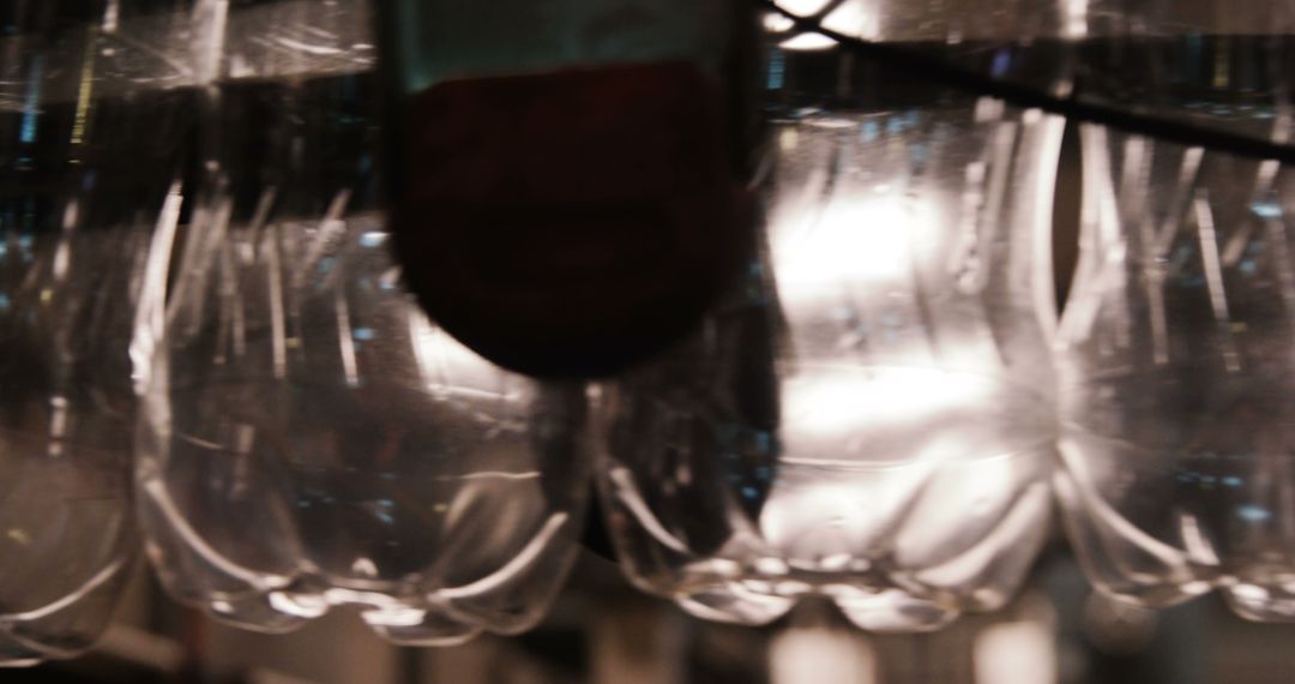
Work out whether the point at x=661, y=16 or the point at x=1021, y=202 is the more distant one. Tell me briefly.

That would be the point at x=1021, y=202.

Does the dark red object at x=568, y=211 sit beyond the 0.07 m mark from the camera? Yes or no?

Yes.

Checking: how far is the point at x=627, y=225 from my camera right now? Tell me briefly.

Somewhere near 0.159 m.

